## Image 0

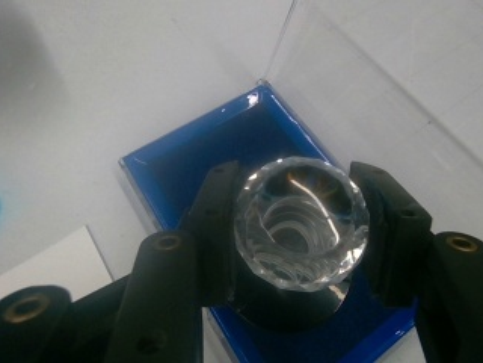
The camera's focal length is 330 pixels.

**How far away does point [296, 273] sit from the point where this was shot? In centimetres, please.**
8.2 cm

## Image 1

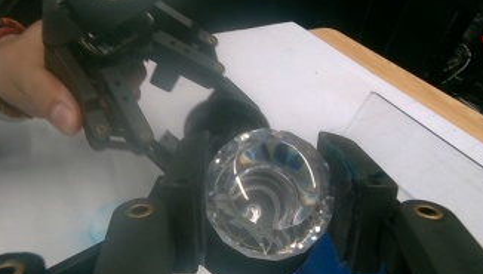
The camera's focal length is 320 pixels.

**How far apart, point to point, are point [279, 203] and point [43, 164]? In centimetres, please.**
27.1 cm

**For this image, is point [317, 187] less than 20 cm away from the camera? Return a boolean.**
true

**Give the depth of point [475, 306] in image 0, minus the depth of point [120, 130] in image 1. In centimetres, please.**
-12.8 cm

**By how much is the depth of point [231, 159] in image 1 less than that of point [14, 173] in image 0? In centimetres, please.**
8.8 cm

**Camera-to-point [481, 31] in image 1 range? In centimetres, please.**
165.9 cm

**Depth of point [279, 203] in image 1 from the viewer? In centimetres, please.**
8.8 cm

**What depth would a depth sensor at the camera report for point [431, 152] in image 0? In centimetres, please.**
17.2 cm

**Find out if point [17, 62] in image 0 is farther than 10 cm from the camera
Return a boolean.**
true

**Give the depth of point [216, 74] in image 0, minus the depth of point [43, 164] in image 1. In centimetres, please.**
-8.3 cm

